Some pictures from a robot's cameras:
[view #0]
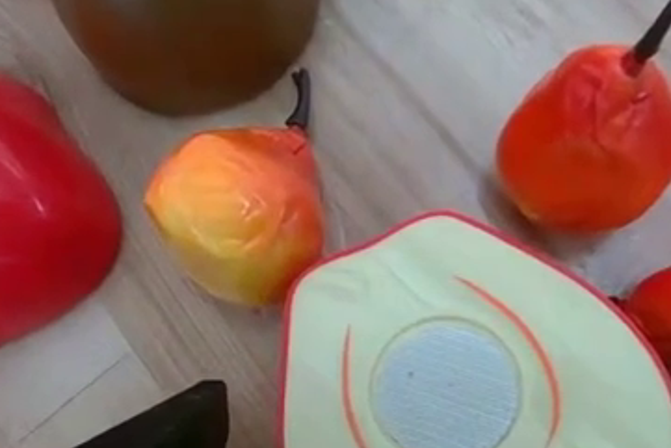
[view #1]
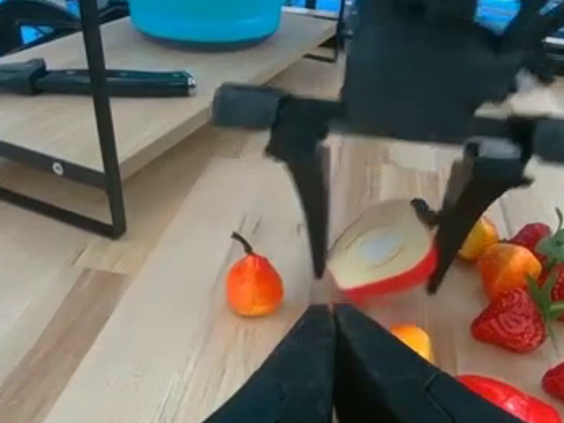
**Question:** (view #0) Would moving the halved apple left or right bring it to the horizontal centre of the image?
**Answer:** Left

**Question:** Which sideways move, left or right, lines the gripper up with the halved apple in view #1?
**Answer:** Right

